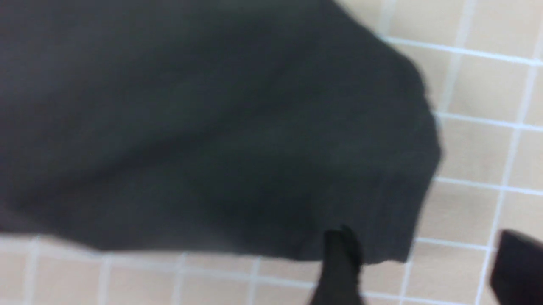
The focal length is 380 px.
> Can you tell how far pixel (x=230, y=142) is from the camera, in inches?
9.6 in
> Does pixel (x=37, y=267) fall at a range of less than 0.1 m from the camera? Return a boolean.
false
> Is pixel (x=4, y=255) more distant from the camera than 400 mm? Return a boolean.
false
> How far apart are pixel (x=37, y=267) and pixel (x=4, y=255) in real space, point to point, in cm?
2.3 cm
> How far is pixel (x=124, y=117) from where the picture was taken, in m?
0.238 m
